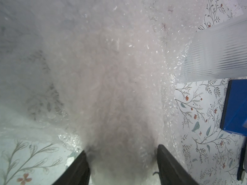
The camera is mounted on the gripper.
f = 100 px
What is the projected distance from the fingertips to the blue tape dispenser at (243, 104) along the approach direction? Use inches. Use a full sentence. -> To be level with the blue tape dispenser at (243, 104), the gripper must still advance 7.0 inches.
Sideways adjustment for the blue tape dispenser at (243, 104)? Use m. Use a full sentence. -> In the left-right direction, the blue tape dispenser at (243, 104) is displaced from the claw by 0.319 metres right.
